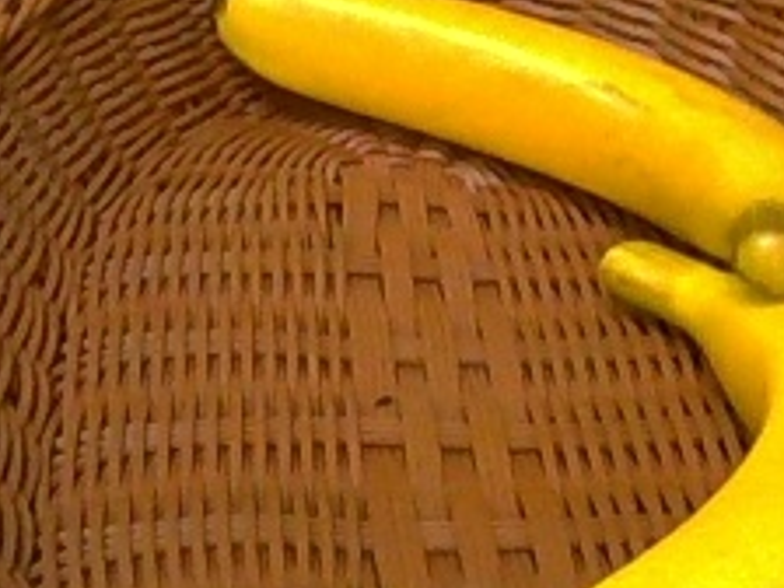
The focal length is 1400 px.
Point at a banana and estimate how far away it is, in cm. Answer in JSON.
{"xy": [533, 92], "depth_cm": 37.3}
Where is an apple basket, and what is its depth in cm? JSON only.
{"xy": [222, 400], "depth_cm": 32.0}
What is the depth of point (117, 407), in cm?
31.8
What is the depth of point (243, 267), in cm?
36.5
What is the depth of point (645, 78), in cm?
36.2
